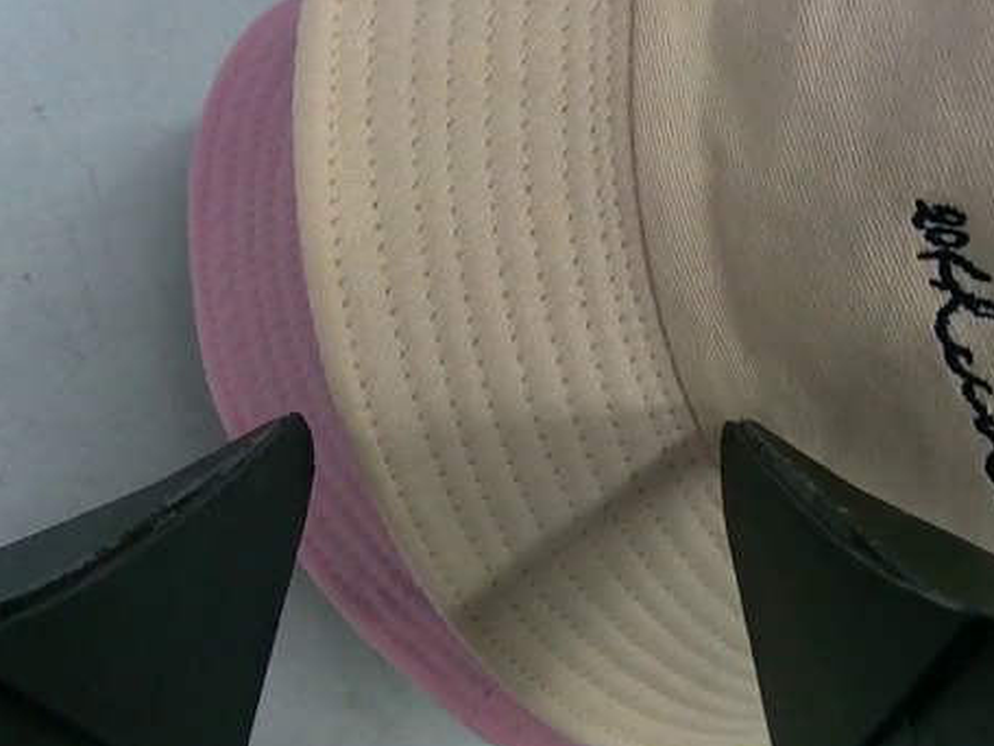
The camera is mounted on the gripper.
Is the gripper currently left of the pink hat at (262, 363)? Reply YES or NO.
NO
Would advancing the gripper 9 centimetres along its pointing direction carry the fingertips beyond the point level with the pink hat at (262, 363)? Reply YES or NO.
YES
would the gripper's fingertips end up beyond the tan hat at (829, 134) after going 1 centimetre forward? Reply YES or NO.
NO
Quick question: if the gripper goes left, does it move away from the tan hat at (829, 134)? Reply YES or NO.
YES
